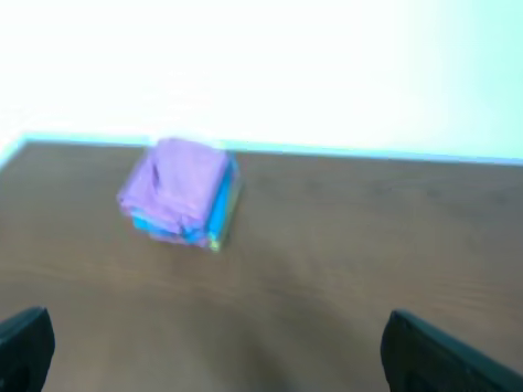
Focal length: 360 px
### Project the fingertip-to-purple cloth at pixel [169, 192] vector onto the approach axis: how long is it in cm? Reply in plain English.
Depth-wise, along the approach, the purple cloth at pixel [169, 192] lies in front of the fingers by 35.1 cm.

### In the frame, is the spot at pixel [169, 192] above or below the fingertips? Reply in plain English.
In the frame, the spot at pixel [169, 192] is above the fingertips.

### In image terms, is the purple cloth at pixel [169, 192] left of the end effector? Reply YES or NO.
YES.

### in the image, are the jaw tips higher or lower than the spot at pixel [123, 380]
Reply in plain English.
In the image, the jaw tips appear higher than the spot at pixel [123, 380].

